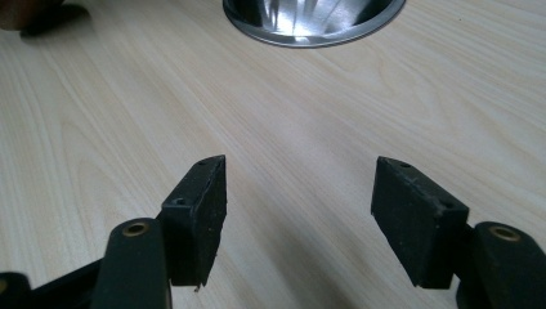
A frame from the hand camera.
sensor-to-point x=379, y=218 distance ... 3.6 inches
closer to camera (point x=509, y=211 vs point x=488, y=71) ... point x=509, y=211
nearest pick (point x=125, y=186, point x=32, y=129) ... point x=125, y=186
